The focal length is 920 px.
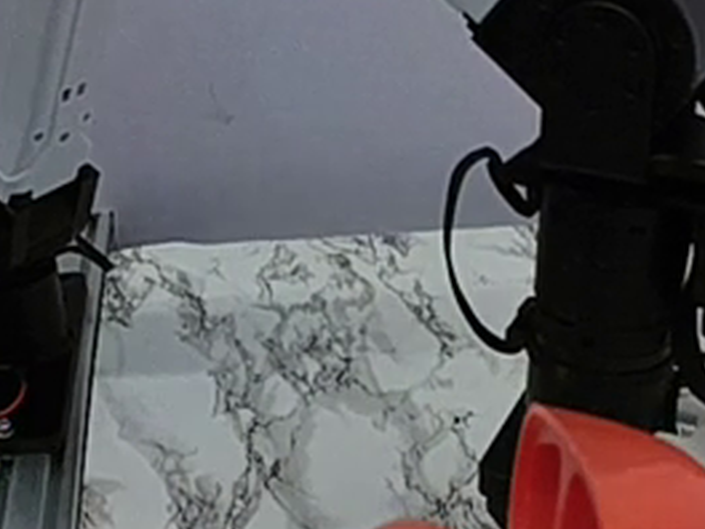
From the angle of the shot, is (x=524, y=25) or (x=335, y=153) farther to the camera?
(x=335, y=153)

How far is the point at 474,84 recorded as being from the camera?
78.1cm

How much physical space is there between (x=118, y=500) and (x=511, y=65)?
310 mm

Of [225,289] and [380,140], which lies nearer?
[225,289]

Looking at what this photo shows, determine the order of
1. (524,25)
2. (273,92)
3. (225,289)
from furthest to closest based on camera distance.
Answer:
(273,92)
(225,289)
(524,25)

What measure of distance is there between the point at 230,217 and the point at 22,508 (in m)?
0.384

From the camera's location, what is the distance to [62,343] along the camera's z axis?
1.873ft

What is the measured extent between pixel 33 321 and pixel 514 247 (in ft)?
1.252

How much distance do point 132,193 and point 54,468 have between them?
0.332m

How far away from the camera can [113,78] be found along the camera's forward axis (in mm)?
721

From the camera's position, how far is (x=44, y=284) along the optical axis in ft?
1.778

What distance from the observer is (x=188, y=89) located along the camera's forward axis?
73.8 cm

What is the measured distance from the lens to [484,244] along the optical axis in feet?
2.426

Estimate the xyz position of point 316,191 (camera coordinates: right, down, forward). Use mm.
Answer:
(-31, -64, 798)

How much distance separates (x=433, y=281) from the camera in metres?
0.680

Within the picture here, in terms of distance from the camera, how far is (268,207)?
79.6 cm

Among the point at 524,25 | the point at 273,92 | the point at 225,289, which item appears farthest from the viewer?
the point at 273,92

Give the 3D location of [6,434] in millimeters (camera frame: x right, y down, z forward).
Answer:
(-199, 96, 497)

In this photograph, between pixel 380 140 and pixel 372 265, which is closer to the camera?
pixel 372 265

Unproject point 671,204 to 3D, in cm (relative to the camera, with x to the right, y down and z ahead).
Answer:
(10.4, -2.0, 28.8)

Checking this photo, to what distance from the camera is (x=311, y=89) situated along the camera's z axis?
75.6 centimetres

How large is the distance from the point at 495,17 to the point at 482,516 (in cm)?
27.4
